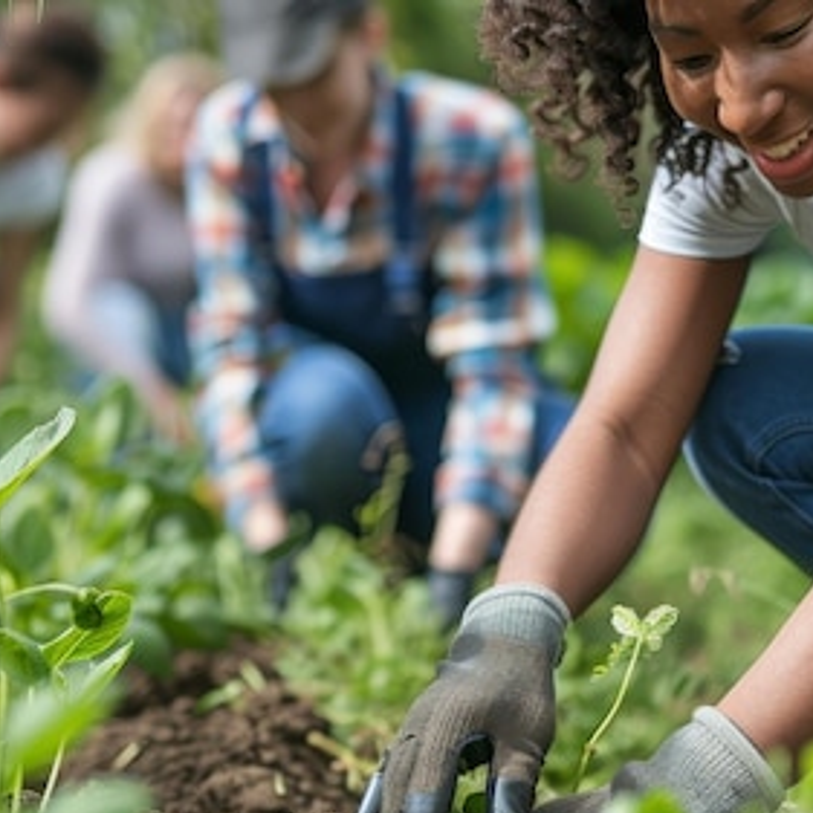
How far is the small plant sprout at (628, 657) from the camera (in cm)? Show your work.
Opposite edges: (678, 608), (571, 791)
Actual span ≈ 16.2 cm
Span in pixels = √((678 − 571)² + (791 − 608)²) = 212 px
Focal length ≈ 1950 px
Depth = focal length × actual span ÷ span in pixels = 1950 × 16.2 ÷ 212 = 149.0 cm
